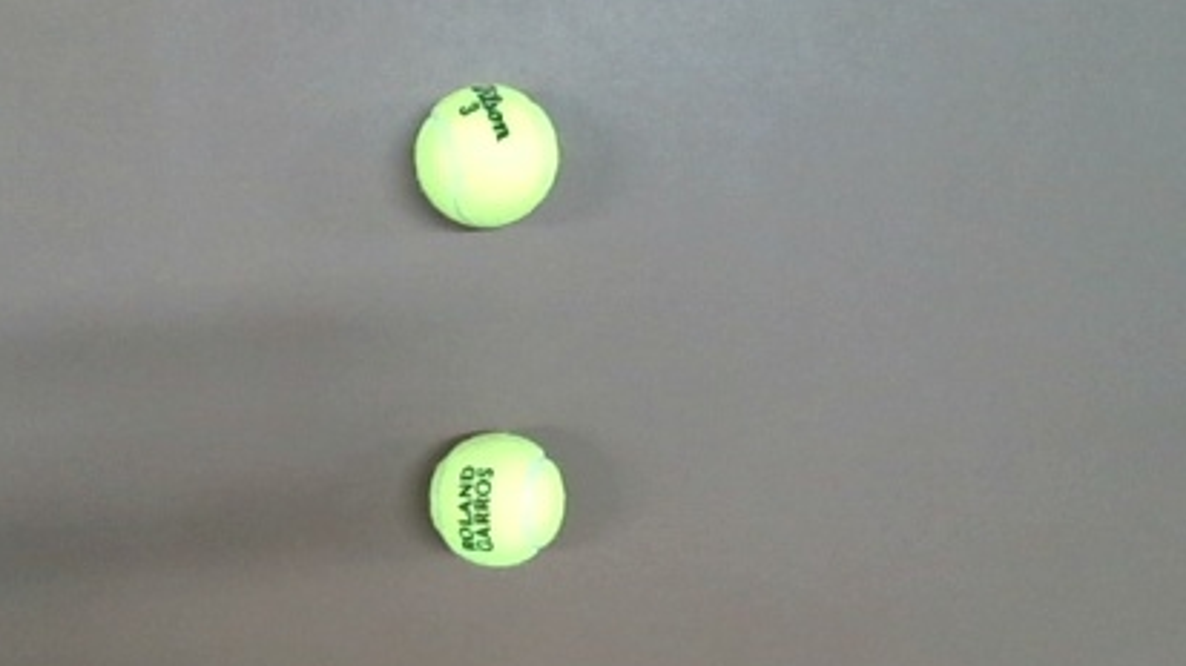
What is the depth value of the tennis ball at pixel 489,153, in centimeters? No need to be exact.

51 centimeters, roughly.

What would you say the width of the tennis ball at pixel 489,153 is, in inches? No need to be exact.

Maybe 3 inches.

